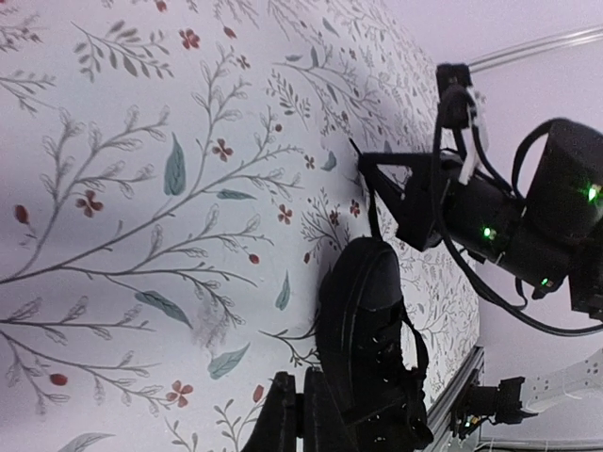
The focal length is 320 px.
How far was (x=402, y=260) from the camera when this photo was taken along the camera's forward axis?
355mm

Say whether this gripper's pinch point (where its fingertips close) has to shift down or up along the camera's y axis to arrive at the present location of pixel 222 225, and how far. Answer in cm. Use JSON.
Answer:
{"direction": "up", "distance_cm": 4.9}

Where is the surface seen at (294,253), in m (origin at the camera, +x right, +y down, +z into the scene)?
(-0.003, 0.022, 0.221)

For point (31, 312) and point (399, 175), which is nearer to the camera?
point (31, 312)

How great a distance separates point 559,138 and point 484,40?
68.2 cm

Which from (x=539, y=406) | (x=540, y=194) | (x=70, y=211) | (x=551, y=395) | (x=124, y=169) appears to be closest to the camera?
(x=70, y=211)

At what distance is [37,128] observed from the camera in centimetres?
10.7

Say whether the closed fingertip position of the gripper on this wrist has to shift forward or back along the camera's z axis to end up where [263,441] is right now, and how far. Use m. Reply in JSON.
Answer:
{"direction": "back", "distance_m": 0.035}

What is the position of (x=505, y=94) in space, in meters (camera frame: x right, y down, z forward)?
(0.533, -0.326, 0.666)

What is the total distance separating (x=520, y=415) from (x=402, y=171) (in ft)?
1.622

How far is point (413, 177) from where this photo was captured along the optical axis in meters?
0.244

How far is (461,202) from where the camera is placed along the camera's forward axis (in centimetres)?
21.8

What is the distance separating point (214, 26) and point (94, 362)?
21.7 centimetres

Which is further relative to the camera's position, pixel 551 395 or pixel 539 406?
pixel 539 406

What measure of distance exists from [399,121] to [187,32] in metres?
0.324

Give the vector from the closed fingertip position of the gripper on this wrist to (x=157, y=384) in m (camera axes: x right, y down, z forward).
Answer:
(-0.069, 0.028, 0.039)

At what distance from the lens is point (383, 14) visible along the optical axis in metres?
0.494

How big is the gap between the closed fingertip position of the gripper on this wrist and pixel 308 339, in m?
0.129

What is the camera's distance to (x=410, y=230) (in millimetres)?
238

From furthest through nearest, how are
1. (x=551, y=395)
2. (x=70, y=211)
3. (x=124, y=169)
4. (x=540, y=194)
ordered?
(x=551, y=395) → (x=540, y=194) → (x=124, y=169) → (x=70, y=211)

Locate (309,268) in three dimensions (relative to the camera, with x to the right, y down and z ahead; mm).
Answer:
(8, 34, 231)

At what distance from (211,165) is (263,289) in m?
0.081

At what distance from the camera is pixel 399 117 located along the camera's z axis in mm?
426

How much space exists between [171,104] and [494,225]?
22.8 centimetres

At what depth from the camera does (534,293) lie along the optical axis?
0.196m

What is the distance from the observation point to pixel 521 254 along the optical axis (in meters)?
0.191

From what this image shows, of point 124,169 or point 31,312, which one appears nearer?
point 31,312
